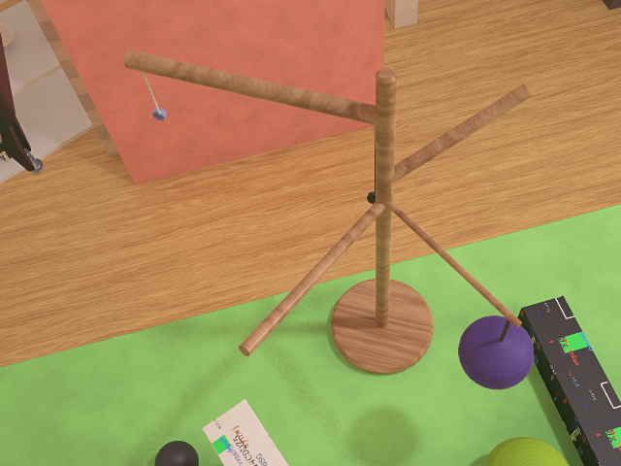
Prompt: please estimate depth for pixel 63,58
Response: 1.579 meters.

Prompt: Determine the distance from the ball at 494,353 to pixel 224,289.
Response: 1.192 meters.

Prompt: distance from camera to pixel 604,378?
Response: 0.657 meters.

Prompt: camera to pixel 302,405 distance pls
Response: 0.707 meters.

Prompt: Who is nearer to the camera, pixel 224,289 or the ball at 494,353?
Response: The ball at 494,353.

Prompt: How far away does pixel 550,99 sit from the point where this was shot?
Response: 1.870 meters.

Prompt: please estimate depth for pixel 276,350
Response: 0.741 meters.

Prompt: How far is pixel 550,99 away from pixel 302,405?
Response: 1.450 meters.

